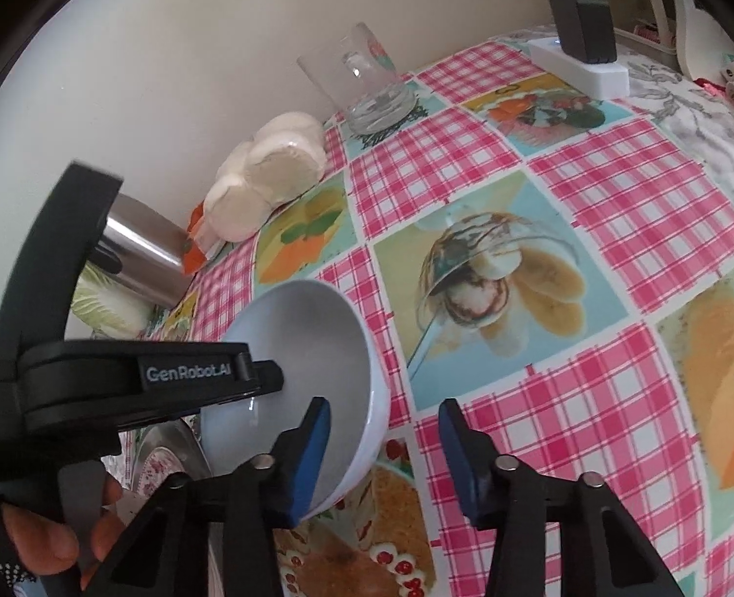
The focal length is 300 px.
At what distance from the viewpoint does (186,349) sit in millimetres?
76

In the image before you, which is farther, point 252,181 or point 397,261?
point 252,181

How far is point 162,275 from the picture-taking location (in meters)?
0.370

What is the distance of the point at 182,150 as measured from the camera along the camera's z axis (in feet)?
1.305

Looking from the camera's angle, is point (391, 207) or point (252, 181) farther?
point (252, 181)

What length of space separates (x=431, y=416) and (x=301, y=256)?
0.548 feet

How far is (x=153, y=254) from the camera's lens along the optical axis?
1.152ft

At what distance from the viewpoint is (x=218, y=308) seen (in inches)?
11.65

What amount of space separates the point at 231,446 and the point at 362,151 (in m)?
0.279

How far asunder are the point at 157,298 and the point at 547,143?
51.8 cm

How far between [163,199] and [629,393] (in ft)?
2.157

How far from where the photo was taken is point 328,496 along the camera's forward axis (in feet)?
0.291

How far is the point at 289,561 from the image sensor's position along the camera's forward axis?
12.9 cm

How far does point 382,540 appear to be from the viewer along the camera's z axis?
0.370 ft

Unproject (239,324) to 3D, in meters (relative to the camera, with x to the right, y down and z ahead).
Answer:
(-0.072, 0.013, 0.159)

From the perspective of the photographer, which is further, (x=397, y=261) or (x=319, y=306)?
(x=397, y=261)

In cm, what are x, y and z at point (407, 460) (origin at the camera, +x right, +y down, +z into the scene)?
(1.9, 7.7, 12.8)
